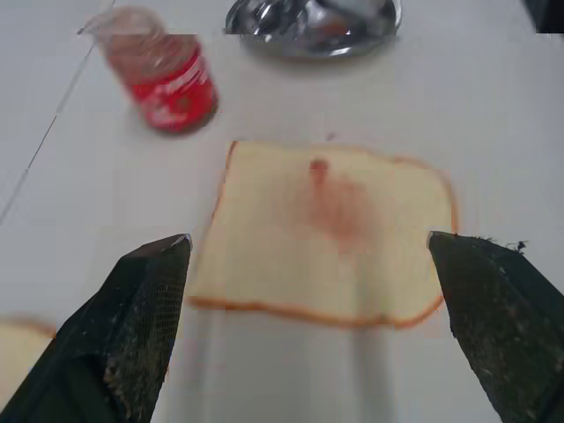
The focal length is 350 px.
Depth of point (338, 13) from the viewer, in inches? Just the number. 11.7
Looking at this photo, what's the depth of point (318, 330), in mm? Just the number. 180
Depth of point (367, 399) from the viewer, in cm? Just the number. 16.3
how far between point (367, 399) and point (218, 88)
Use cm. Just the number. 23.9
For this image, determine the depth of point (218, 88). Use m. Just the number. 0.280
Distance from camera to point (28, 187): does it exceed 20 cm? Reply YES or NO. YES.
